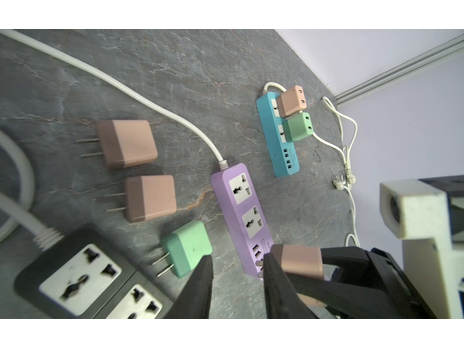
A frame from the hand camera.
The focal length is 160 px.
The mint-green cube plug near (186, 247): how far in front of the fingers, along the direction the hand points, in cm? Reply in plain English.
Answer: The mint-green cube plug near (186, 247) is 6.3 centimetres ahead.
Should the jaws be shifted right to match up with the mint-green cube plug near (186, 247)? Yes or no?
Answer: no
